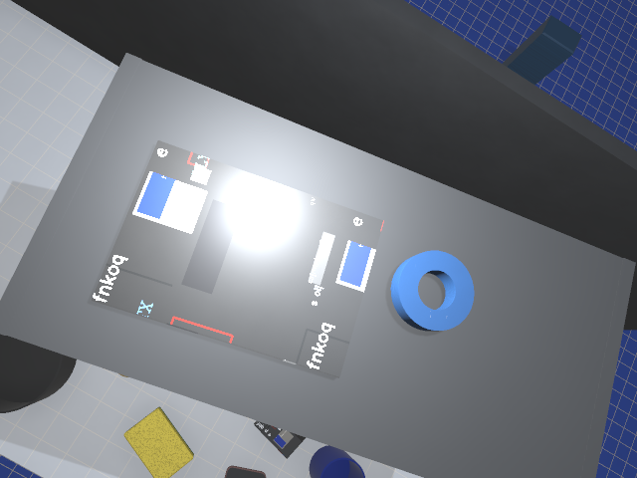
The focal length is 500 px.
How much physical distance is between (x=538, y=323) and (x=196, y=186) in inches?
12.19

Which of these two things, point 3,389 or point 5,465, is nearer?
point 3,389

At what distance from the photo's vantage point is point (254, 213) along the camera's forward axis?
393mm

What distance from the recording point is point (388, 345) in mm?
403

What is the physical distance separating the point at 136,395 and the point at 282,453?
0.931 ft

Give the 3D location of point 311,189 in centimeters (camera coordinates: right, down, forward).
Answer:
(-0.6, -4.1, 41.6)

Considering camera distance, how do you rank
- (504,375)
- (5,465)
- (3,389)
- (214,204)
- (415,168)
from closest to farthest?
1. (214,204)
2. (504,375)
3. (415,168)
4. (3,389)
5. (5,465)

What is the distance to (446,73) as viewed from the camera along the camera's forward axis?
540mm

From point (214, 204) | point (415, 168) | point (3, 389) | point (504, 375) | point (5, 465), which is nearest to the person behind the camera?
point (214, 204)

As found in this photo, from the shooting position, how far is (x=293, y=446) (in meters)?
0.913

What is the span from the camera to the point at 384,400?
394 millimetres

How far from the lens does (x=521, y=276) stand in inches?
17.17

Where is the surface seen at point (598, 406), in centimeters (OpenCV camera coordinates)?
(23.9, 14.3, 42.6)

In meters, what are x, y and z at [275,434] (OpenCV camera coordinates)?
(-0.079, 0.357, 0.911)

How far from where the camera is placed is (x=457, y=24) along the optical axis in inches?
79.14

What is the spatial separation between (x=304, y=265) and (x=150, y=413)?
0.634m

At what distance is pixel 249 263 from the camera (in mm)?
385

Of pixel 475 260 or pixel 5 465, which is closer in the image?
pixel 475 260

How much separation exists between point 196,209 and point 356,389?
0.188 meters

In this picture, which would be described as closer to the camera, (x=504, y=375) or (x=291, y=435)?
(x=504, y=375)

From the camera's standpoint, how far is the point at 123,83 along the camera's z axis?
15.86 inches

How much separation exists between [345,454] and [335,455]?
0.024 meters

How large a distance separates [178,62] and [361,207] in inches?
23.00
